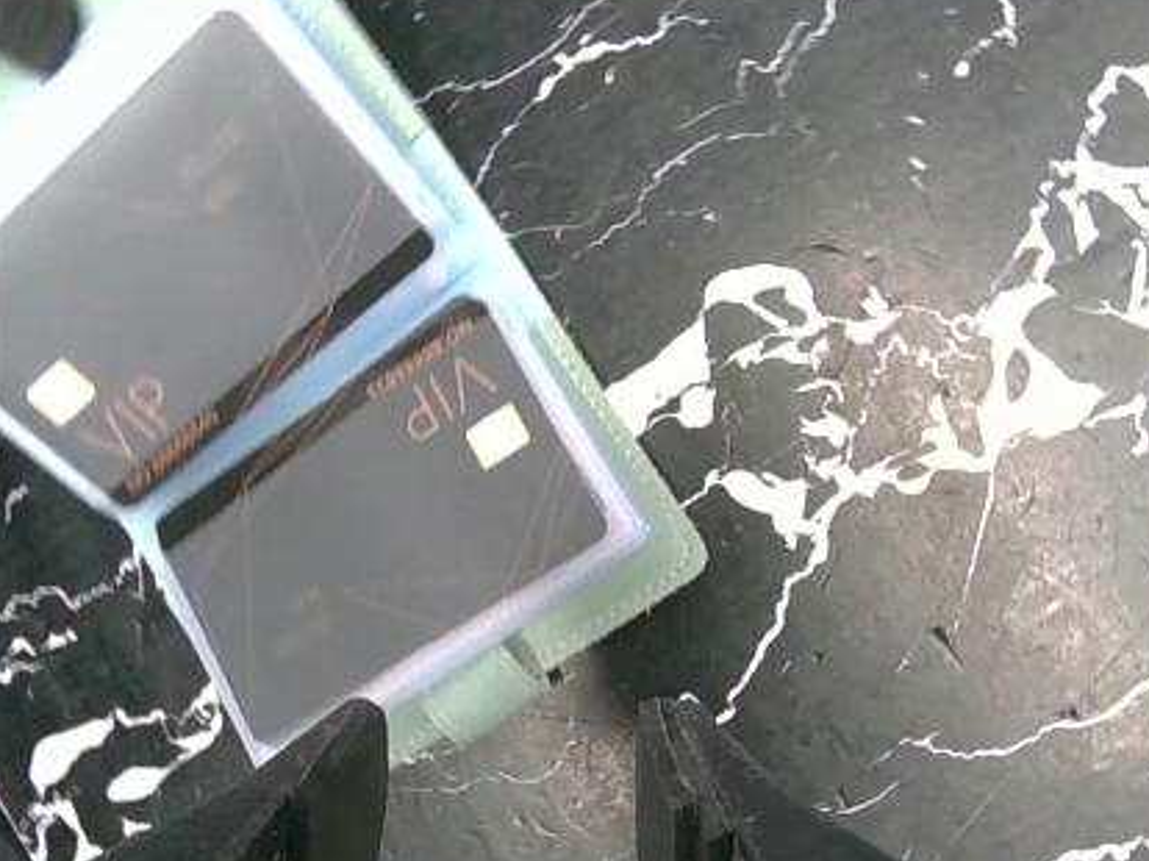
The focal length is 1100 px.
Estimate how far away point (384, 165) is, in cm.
19.7
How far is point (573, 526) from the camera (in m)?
0.203
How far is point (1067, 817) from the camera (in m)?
0.209
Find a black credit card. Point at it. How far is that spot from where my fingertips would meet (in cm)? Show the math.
Where the fingertips would meet: at (508, 717), depth ≈ 14.9 cm
Black credit card: at (217, 229), depth ≈ 19.6 cm
Forward = object depth - fingertip depth = 19.6 - 14.9 = 4.7 cm
Right of the fingertips ≈ -5.5 cm
Down from the fingertips ≈ -8.2 cm
Total distance = sqrt(forward^2 + right^2 + down^2) = sqrt(4.7^2 + (-5.5)^2 + (-8.2)^2) = 10.9 cm
